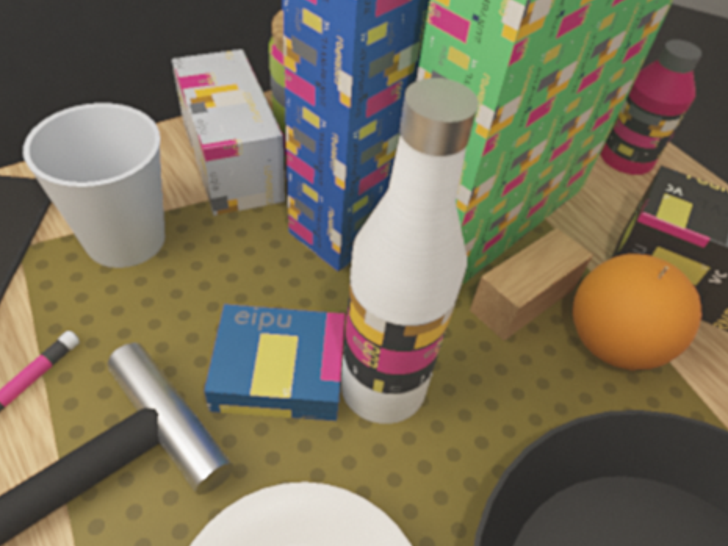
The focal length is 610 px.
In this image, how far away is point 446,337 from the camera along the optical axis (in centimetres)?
46.0

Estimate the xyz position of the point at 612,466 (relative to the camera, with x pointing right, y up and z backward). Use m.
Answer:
(0.161, -0.126, -0.390)

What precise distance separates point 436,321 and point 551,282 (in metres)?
0.156

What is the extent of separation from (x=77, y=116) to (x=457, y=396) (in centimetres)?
34.2

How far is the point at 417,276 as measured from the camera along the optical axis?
29.8 centimetres

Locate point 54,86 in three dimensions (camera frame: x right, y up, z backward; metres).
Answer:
(-0.367, 0.220, -0.735)

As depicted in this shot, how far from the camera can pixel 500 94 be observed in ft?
1.111

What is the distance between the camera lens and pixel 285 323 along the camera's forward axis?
1.384 feet

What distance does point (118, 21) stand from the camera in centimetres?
72.7

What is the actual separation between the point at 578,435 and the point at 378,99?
245 mm

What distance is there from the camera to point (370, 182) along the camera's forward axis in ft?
1.469

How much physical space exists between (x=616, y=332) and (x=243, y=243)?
0.292 m

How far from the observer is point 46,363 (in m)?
0.408

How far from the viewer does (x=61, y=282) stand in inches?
18.31
